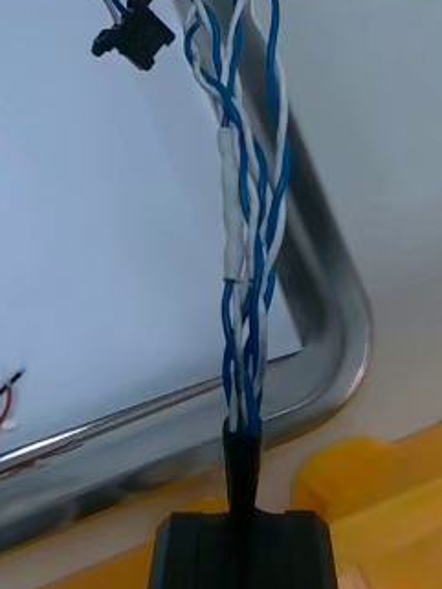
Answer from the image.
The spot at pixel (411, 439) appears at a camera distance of 30 cm.
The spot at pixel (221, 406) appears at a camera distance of 28 cm.
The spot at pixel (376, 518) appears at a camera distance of 24 cm.
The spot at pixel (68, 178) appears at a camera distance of 28 cm.
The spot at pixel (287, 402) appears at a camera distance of 27 cm.
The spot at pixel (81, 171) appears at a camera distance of 28 cm.
